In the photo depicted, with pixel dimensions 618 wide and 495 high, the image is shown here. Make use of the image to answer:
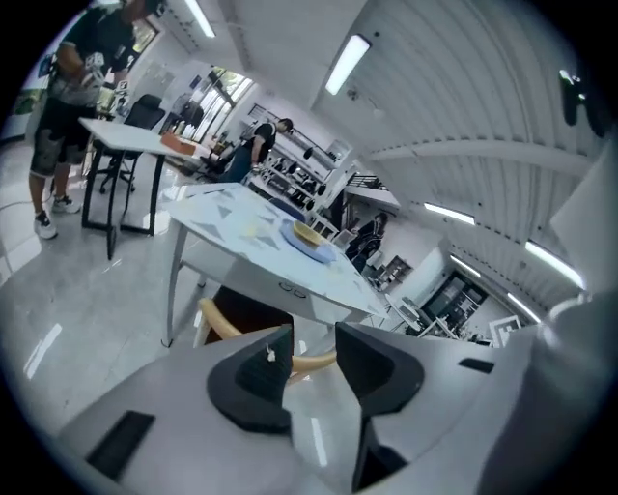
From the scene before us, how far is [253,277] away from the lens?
0.548 meters

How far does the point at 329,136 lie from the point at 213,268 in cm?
859.0

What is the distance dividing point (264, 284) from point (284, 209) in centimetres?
59.4

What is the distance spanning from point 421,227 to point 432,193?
1701mm

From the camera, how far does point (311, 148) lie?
2.565 metres

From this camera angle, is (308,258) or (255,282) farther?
(255,282)

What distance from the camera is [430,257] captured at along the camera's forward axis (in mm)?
3751

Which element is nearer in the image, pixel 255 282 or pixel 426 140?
pixel 255 282

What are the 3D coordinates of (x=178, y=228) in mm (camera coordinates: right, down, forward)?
(-329, -56, 284)

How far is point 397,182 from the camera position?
3.486 metres

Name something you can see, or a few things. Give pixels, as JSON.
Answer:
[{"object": "ribbed ceiling", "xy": [463, 106]}]

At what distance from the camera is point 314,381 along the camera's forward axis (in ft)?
2.776

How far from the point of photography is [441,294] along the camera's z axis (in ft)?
14.617

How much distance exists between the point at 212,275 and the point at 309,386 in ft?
3.216

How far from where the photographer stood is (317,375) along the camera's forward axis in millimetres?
903

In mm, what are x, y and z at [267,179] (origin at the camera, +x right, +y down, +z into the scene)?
(-921, -1527, 2842)

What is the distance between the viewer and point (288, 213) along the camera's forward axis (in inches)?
38.77

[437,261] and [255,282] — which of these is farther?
[437,261]
